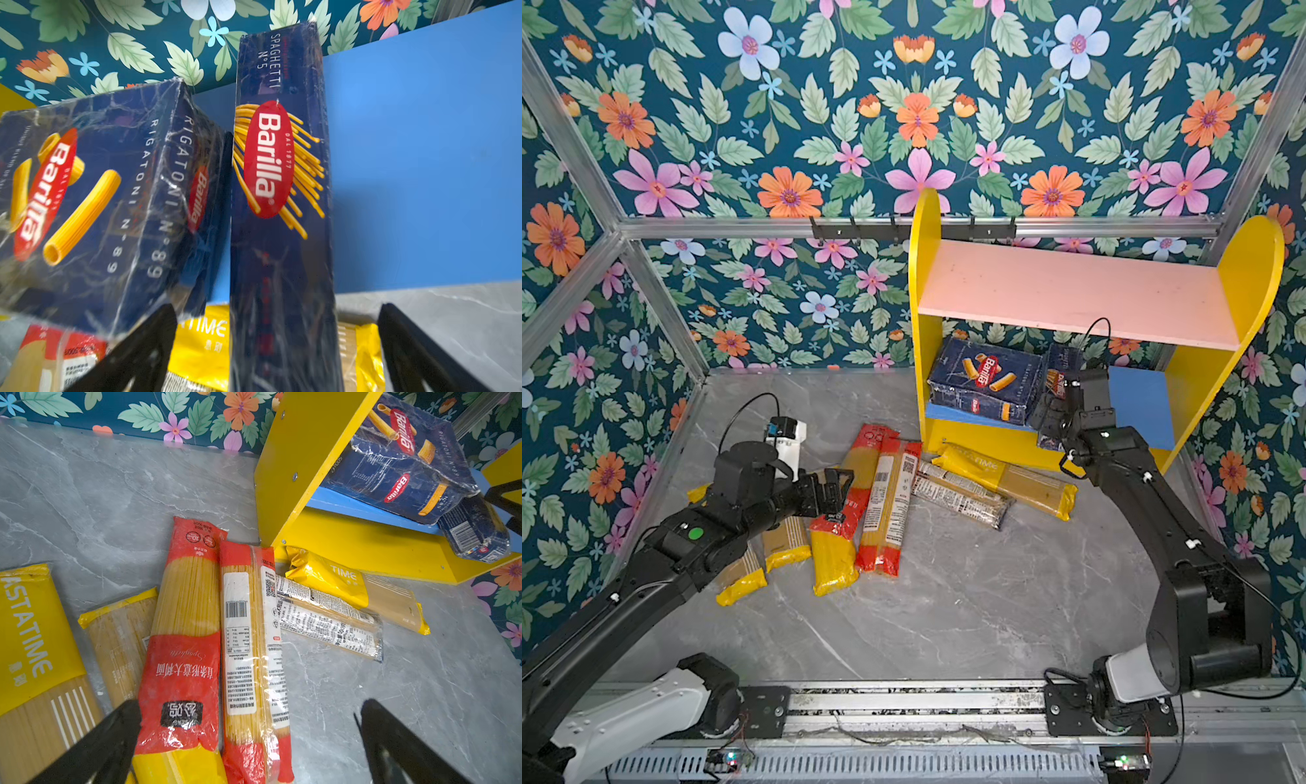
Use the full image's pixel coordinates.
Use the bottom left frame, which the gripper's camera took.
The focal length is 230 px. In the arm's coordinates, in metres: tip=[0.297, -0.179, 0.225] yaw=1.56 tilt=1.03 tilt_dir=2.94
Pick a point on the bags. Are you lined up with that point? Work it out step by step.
Bags: at (18, 638)
Spot straight below the gripper: (200, 721)
Error right in the image ≈ -0.185 m
Error up in the image ≈ 0.068 m
Image right, in the arm's axes = (cos(yaw), sin(yaw)) = (cos(1.56), sin(1.56)) = (0.011, 1.000)
Image up, in the arm's axes = (-sin(yaw), cos(yaw)) = (-1.000, 0.011)
Move = error right × image right + error up × image up = -0.185 × (0.011, 1.000) + 0.068 × (-1.000, 0.011) = (-0.070, -0.184) m
New position = tip + move = (0.297, -0.179) + (-0.070, -0.184) = (0.227, -0.363) m
Length of the move = √((-0.070)² + (-0.184)²) = 0.197 m
Lined up (within 0.02 m)? 0.197 ≥ 0.02, so no
